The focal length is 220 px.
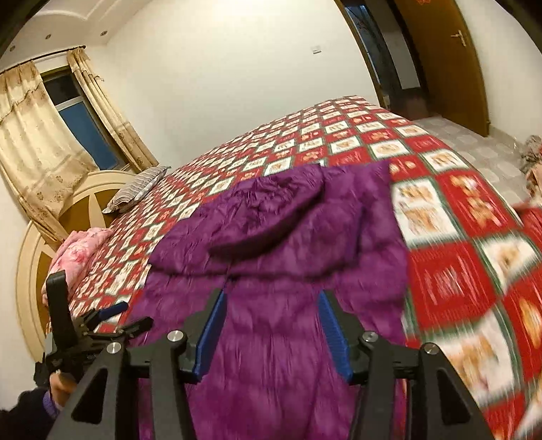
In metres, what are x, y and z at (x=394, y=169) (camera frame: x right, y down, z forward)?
(0.226, -0.097, 0.349)

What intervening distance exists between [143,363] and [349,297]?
18.4 centimetres

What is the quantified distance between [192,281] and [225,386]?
0.181 meters

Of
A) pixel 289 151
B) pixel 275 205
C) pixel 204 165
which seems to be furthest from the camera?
pixel 204 165

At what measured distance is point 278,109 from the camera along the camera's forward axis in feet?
6.690

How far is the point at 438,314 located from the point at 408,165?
29.0cm

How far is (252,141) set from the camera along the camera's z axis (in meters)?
1.043

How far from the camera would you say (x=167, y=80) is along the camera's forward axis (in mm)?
1855

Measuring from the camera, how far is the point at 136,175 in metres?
1.552

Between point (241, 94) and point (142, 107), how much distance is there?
1.224 metres

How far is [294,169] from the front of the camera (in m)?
0.424

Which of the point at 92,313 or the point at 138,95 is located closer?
the point at 92,313

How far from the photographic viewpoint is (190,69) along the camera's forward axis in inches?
70.62

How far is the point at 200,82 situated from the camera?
6.207 ft

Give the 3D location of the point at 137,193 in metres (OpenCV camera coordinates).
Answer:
(-0.971, -0.212, 1.378)

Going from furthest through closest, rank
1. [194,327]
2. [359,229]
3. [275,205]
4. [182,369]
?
1. [275,205]
2. [359,229]
3. [194,327]
4. [182,369]

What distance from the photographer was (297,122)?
38.87 inches

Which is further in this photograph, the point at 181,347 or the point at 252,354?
the point at 252,354

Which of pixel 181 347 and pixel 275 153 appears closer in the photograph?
pixel 181 347

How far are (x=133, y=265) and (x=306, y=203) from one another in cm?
54.5

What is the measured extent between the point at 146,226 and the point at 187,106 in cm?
187.1

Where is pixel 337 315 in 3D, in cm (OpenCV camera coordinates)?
(3.1, 4.3, 8.9)

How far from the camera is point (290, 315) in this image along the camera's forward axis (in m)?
0.208
